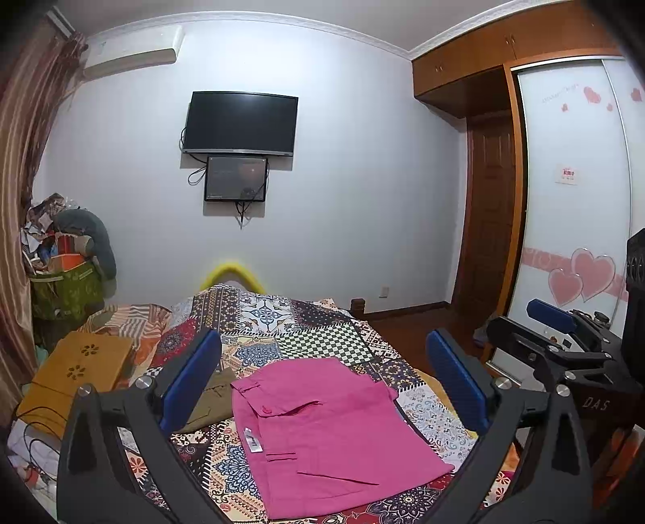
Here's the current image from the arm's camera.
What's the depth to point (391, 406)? 0.46 meters
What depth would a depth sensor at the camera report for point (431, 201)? 2.09 meters
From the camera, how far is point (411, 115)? 1.83 meters
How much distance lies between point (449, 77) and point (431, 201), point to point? 1.15 meters
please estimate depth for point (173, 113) 1.23 meters
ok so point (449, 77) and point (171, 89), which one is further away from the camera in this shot point (449, 77)
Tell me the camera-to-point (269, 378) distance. 0.51 meters
